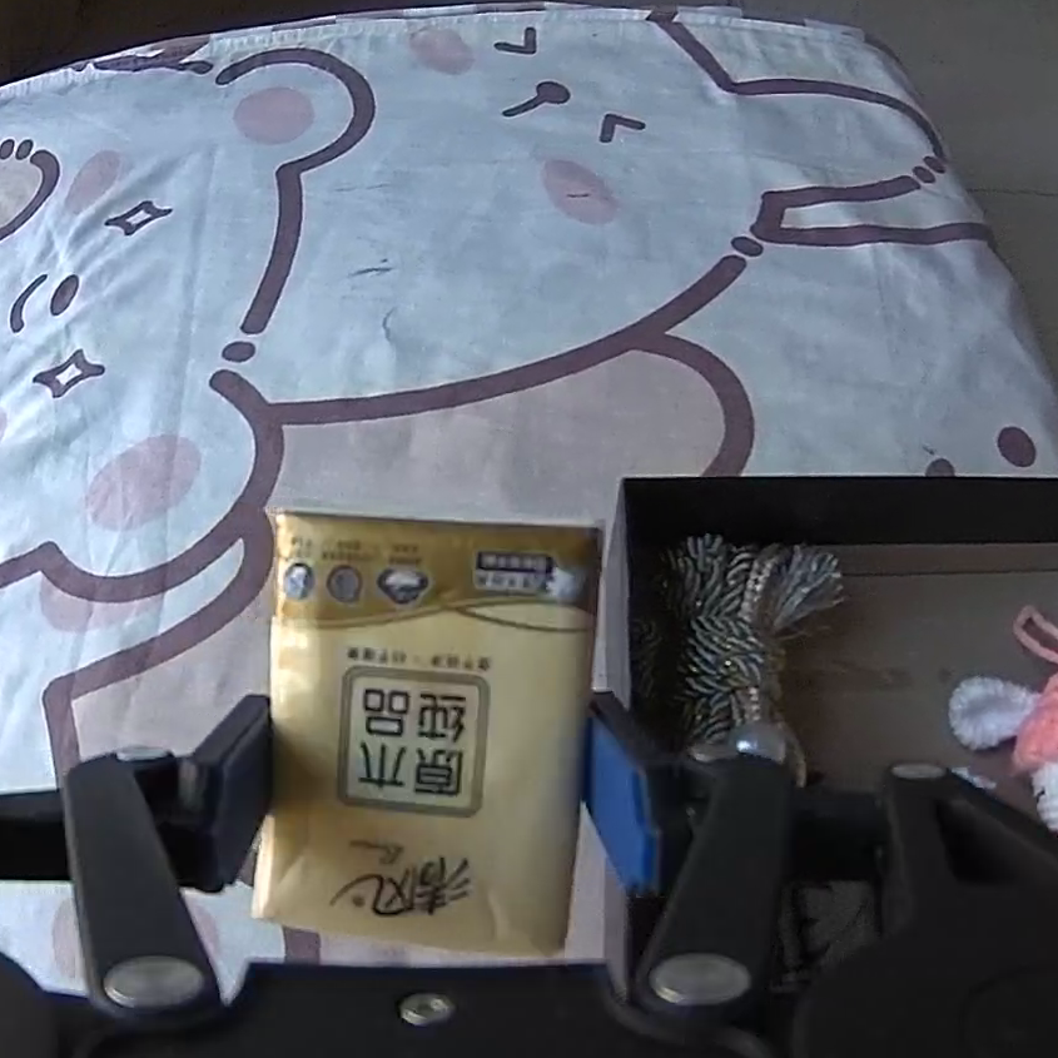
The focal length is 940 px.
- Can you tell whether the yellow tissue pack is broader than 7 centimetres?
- No
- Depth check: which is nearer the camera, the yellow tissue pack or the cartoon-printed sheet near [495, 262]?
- The yellow tissue pack sits closer.
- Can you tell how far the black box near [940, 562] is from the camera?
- 29.6 centimetres from the camera.
